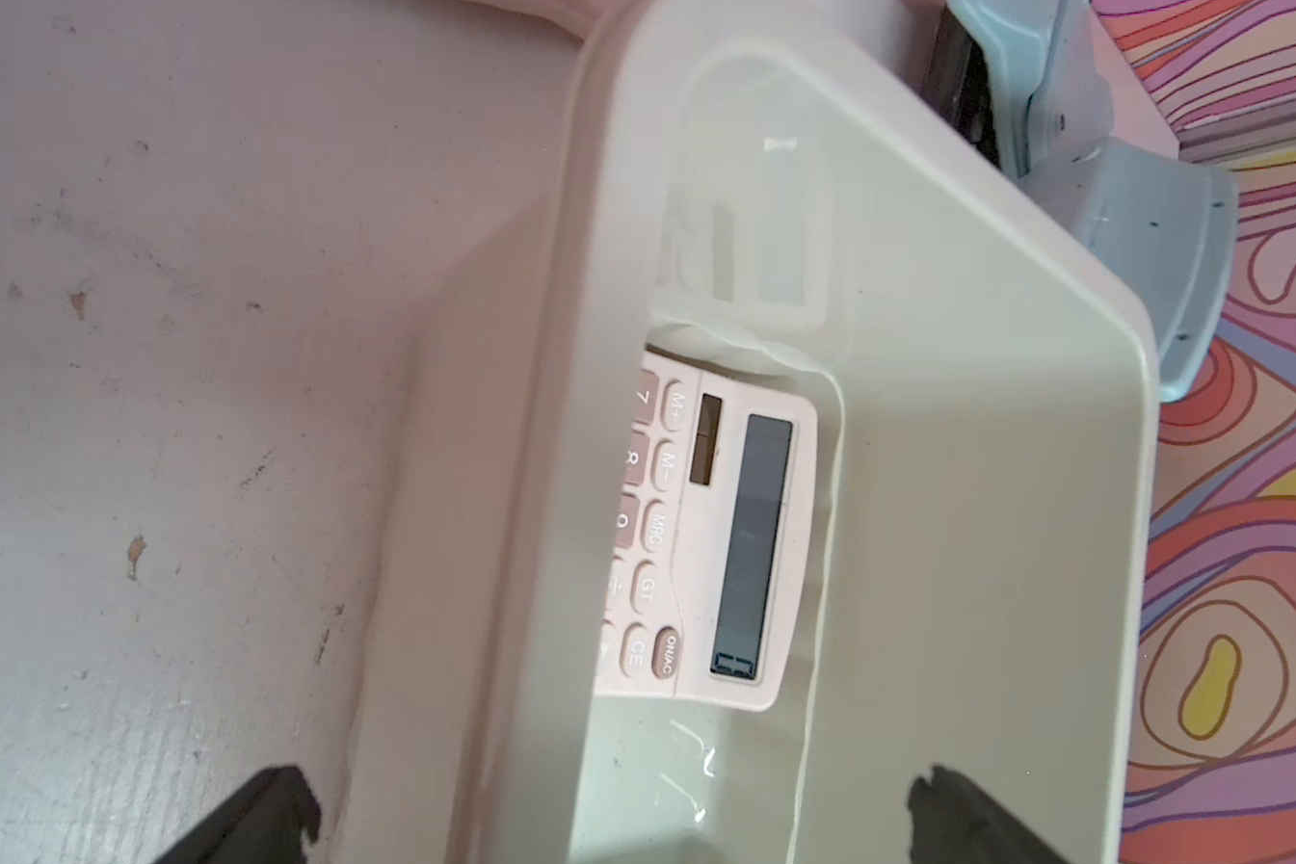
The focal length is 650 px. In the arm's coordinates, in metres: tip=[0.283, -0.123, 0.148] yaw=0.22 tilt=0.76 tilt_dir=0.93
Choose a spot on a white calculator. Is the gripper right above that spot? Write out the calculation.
White calculator: pixel (712, 527)
Spot straight below the gripper: (567, 778)
Error right in the picture ~ 0.121 m
Error up in the picture ~ 0.020 m
Picture right, in the arm's axes = (cos(yaw), sin(yaw)) = (cos(0.22), sin(0.22)) = (0.976, 0.218)
Picture up, in the arm's axes = (-sin(yaw), cos(yaw)) = (-0.218, 0.976)
Move = error right * picture right + error up * picture up = 0.121 * (0.976, 0.218) + 0.020 * (-0.218, 0.976) = (0.114, 0.046) m
Target = tip + move = (0.283, -0.123) + (0.114, 0.046) = (0.397, -0.077) m
Length of the move = sqrt(0.114**2 + 0.046**2) = 0.123 m
Lined up (within 0.02 m)? 0.123 >= 0.02, so no
